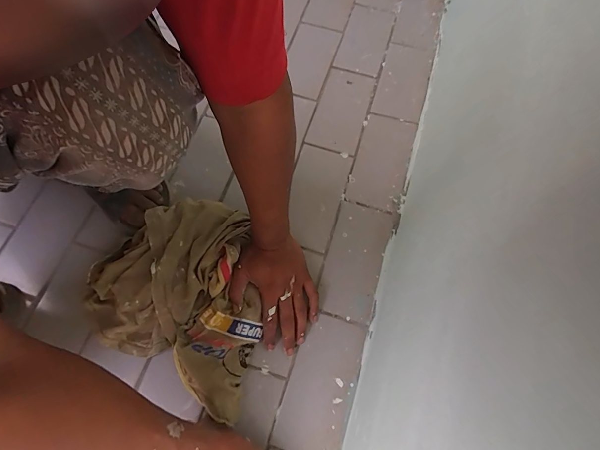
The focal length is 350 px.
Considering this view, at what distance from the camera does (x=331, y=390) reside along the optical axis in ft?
1.684

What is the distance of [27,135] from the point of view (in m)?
0.240

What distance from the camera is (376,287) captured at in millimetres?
566

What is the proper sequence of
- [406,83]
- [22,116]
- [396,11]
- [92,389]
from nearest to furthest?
[22,116], [92,389], [406,83], [396,11]

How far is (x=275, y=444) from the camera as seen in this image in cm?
48.5

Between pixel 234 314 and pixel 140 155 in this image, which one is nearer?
pixel 140 155

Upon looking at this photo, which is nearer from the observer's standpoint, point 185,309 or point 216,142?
point 185,309

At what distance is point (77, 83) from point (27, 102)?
3.3cm

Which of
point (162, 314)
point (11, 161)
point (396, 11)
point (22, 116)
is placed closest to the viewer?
point (22, 116)

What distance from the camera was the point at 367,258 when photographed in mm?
588

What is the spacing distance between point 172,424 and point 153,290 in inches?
7.66

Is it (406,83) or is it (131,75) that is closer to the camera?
(131,75)

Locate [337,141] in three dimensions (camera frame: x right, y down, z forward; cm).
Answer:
(7.2, -16.0, 66.8)

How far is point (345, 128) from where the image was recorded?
681mm

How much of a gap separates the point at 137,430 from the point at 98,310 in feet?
0.833

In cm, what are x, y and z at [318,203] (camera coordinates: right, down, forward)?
(3.3, -3.8, 61.6)

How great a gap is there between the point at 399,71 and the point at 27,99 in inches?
26.67

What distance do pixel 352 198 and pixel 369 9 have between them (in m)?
0.482

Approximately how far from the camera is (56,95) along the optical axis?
0.736ft

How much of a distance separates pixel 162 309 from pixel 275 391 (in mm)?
205

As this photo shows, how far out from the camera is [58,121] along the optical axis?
0.761ft

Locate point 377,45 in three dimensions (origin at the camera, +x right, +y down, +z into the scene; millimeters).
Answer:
(169, -391, 760)

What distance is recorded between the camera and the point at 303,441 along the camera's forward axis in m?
0.489
